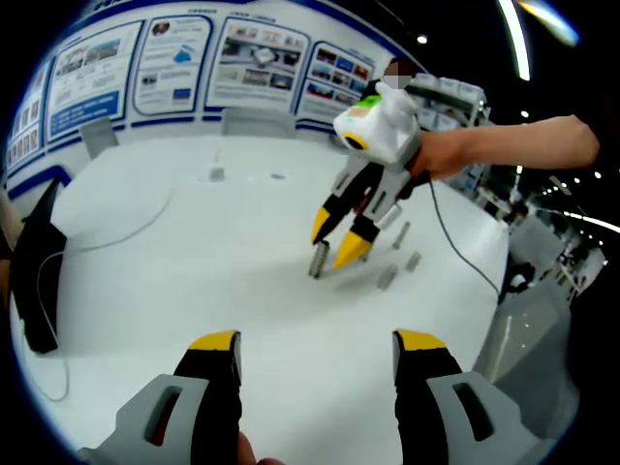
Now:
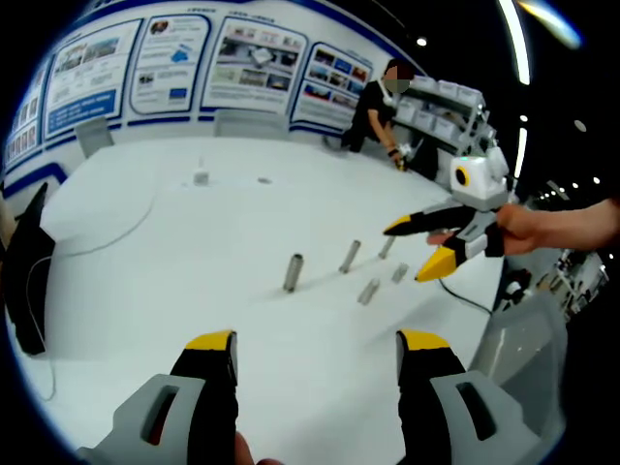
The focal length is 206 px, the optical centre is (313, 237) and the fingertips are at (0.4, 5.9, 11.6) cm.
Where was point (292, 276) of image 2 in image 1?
[317, 264]
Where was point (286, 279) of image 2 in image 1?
[310, 267]
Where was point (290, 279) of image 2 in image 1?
[315, 267]
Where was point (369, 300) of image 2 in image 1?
[387, 287]
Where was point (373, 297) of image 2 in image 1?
[390, 284]
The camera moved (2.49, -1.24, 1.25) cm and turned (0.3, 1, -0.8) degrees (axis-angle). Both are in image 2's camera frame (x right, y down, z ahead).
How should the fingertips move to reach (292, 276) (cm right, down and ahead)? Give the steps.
Same point in image 1: (317, 264)
Lens distortion: small
With the camera's turn undone = (317, 264) rotated by (-0.3, -1, 0.8) degrees = (313, 265)
Disparity in x = 313 - 292 = 21 px
Pixels from centre = 313 - 313 = 0 px
Depth = (focal length × move right - pixels from centre × move ahead) / disparity = (206 × 2.49 - 0 × 1.25) / 21 = (512.94 - 0) / 21 = 512.94 / 21 = 24.4 cm
Right of the camera = (x - centre x) × depth / focal length = (292 - 313) × 24.4 / 206 = -2.5 cm
Down from the camera = (y - centre y) × depth / focal length = (276 - 237) × 24.4 / 206 = 4.6 cm
Offset = (right, down, depth) - fingertips = (-2.5, 4.6, 24.4) - (0.4, 5.9, 11.6) = (-2.9, -1.3, 12.8) cm
Would closing now pinch that exact spot? no
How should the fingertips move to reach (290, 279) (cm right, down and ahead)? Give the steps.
Same point in image 1: (315, 267)
Lens distortion: small
With the camera's turn undone = (315, 267) rotated by (-0.3, -1, 0.8) degrees = (311, 268)
Disparity in x = 311 - 290 = 21 px
Pixels from centre = 311 - 313 = -2 px
Depth = (focal length × move right - pixels from centre × move ahead) / disparity = (206 × 2.49 - (-2) × 1.25) / 21 = (512.94 - (-2.5)) / 21 = 515.44 / 21 = 24.5 cm
Right of the camera = (x - centre x) × depth / focal length = (290 - 313) × 24.5 / 206 = -2.7 cm
Down from the camera = (y - centre y) × depth / focal length = (279 - 237) × 24.5 / 206 = 5.0 cm
Offset = (right, down, depth) - fingertips = (-2.7, 5.0, 24.5) - (0.4, 5.9, 11.6) = (-3.1, -0.9, 12.9) cm
Would closing now pinch that exact spot? no
